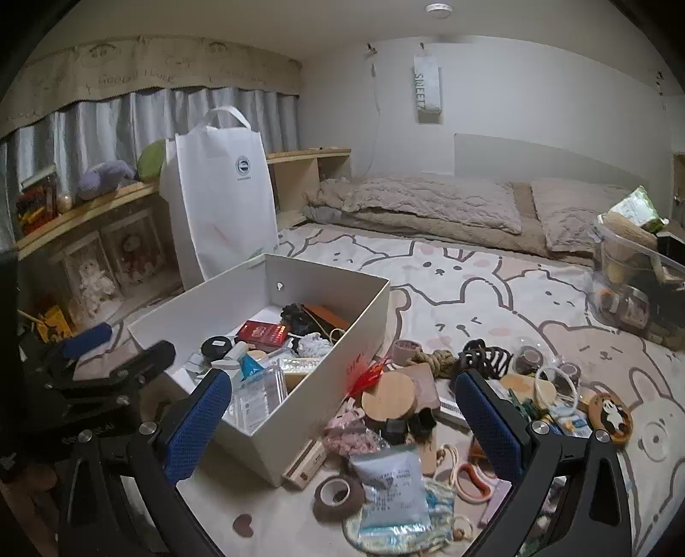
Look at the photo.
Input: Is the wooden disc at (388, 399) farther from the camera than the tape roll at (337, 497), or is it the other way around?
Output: wooden disc
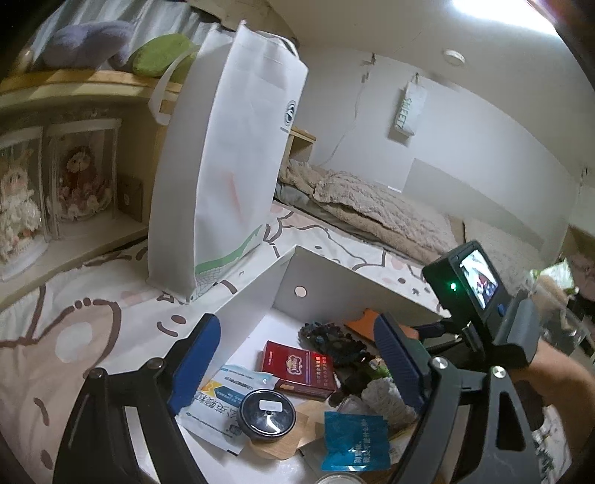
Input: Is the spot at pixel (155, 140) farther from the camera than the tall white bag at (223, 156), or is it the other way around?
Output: spot at pixel (155, 140)
